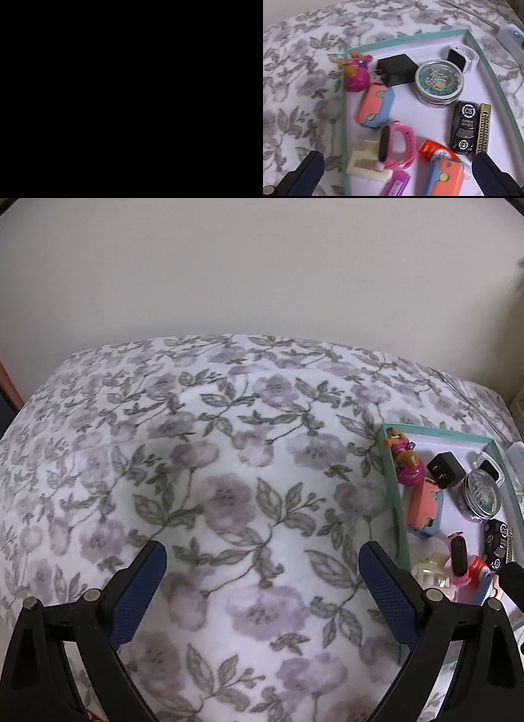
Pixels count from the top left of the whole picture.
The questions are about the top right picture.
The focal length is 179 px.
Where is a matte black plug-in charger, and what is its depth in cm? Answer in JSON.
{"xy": [395, 70], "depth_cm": 24.6}
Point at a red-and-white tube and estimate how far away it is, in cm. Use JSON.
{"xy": [435, 151], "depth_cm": 20.5}
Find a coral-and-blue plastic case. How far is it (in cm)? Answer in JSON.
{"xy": [375, 109], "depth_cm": 24.6}
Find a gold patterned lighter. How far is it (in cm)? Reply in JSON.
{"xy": [483, 129], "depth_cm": 21.0}
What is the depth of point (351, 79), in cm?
25.6
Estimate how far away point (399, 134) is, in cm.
24.5
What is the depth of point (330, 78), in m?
0.315
